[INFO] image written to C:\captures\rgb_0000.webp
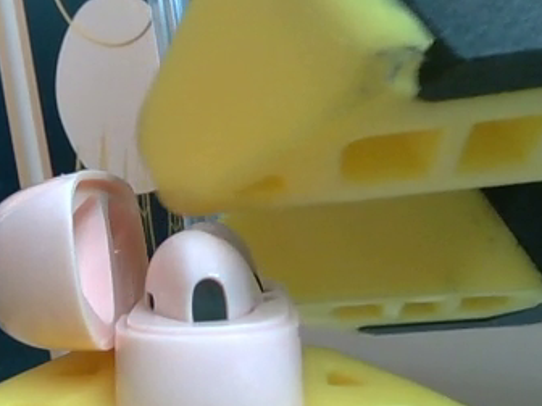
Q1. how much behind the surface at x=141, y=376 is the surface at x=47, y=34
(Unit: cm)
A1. Roughly 59.5 centimeters farther from the camera.

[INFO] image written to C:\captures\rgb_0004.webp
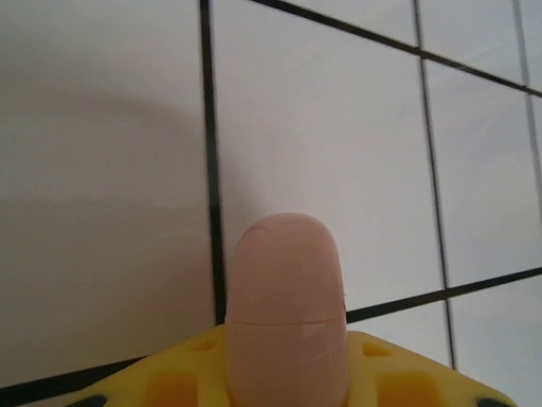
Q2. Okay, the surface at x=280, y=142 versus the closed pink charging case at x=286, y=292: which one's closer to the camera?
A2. The closed pink charging case at x=286, y=292, I think.

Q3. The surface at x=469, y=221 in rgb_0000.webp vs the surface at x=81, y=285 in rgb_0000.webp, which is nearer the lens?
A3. Pretty sure it's the surface at x=81, y=285 in rgb_0000.webp.

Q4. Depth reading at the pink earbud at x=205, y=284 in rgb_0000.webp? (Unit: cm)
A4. 6.7 centimeters or so.

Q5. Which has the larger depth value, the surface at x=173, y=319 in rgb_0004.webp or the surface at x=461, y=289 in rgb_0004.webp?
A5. the surface at x=461, y=289 in rgb_0004.webp

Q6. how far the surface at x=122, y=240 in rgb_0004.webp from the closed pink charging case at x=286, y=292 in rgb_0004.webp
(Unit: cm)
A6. The distance is about 4.7 centimeters.

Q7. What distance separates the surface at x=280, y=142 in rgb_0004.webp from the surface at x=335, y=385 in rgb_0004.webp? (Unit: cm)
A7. It comes to 7.7 centimeters.

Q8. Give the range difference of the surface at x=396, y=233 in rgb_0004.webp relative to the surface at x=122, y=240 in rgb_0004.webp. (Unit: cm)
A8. It's 5.5 centimeters farther away.

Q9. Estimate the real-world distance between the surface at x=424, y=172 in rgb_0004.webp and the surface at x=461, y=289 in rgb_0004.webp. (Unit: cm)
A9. 5.2 centimeters

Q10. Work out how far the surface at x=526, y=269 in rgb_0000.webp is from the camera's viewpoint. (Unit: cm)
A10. It's roughly 12.2 centimeters from the lens.

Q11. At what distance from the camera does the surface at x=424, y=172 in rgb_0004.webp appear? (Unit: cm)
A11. It's 16.5 centimeters away.

